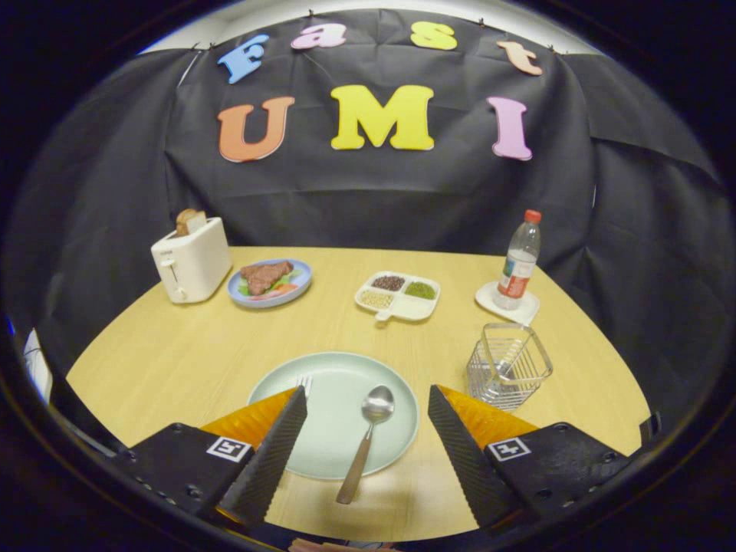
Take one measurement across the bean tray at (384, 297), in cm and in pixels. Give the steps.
True span ≈ 16.9 cm
Edges: (355, 296), (438, 296)
Span in the image = 438 - 355 = 83 px
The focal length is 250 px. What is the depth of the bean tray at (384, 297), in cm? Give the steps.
Distance = focal length × true span / span in the image = 250 × 16.9 / 83 = 50.9 cm
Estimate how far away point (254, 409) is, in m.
0.099
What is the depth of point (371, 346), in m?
0.370
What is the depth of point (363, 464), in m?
0.181
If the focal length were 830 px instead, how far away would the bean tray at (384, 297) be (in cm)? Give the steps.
Distance = focal length × true span / span in the image = 830 × 16.9 / 83 = 169.0 cm
